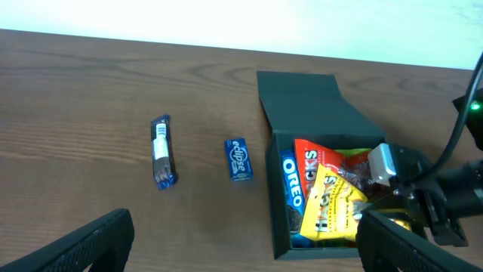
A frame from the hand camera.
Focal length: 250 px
**am i left of the red packet at pixel column 312, row 154**
Yep.

**how far forward must the claw go to be level with the box at pixel column 311, row 114
[cm] Number only.**
37.4

**Is the box at pixel column 311, row 114 leftwards compared to the claw?**
Nope.

**What lateral offset separates the yellow packet at pixel column 329, row 222 from the gripper's fingertips, in cm? Number only. Positive means right.**
+12.3

**In gripper-forward terms, how far away is the red packet at pixel column 312, row 154 from the tips, in cm? Number only.**
28.1

**How far ahead of the fingertips is the yellow packet at pixel column 329, row 222, measured along the gripper's pointing direction, in cm? Number only.**
18.8

